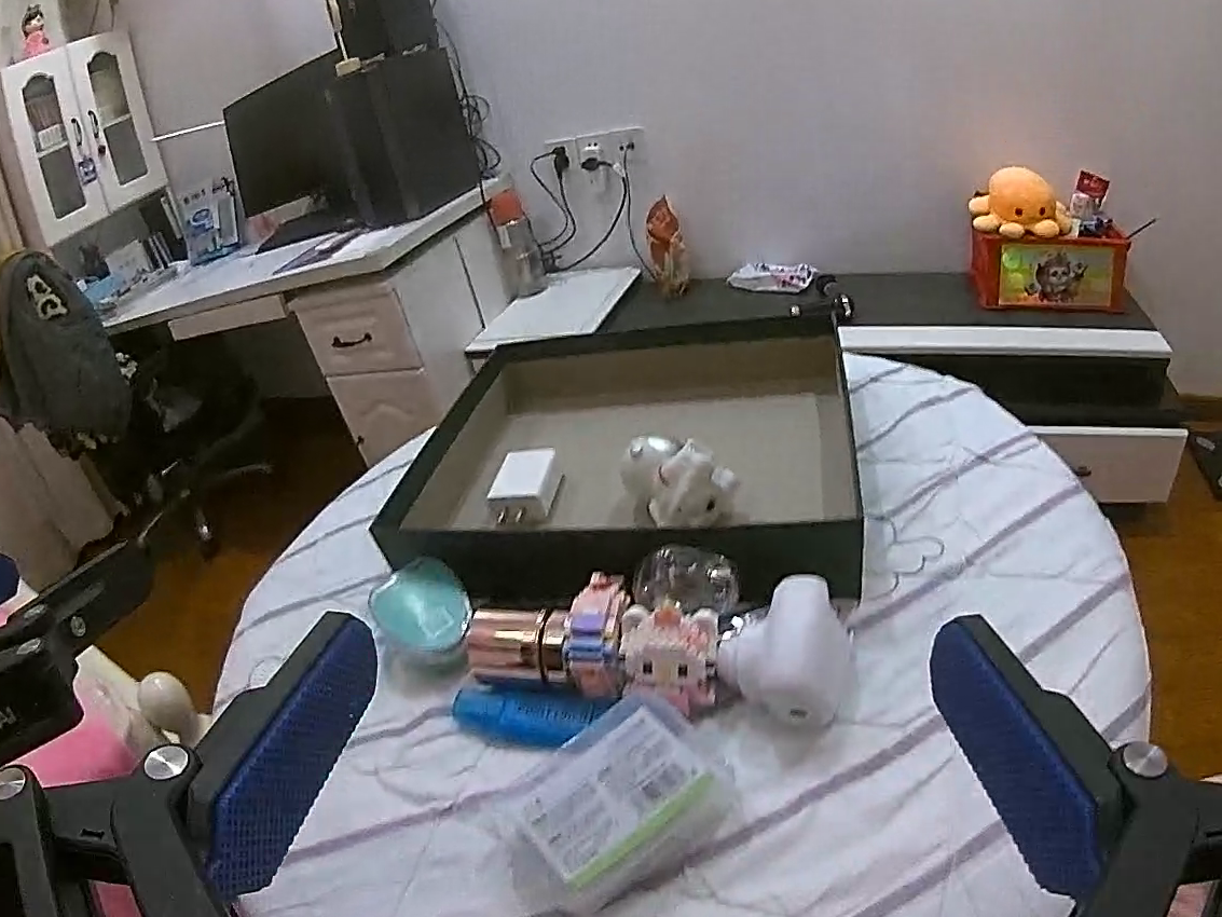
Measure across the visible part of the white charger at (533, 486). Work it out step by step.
Physical size ≈ 4.9 cm
Edge pixels: (489, 489), (561, 485)
Apparent size = sqrt((561 - 489)^2 + (489 - 485)^2) = 72 px
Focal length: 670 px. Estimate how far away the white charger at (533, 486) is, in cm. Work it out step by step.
Distance = focal length * physical size / apparent size = 670 * 4.9 / 72 = 45.6 cm
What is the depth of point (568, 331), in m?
1.388
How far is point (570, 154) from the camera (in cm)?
149.7
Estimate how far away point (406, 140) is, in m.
1.280
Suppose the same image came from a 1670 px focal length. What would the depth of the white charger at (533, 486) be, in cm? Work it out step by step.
Distance = focal length * physical size / apparent size = 1670 * 4.9 / 72 = 113.7 cm
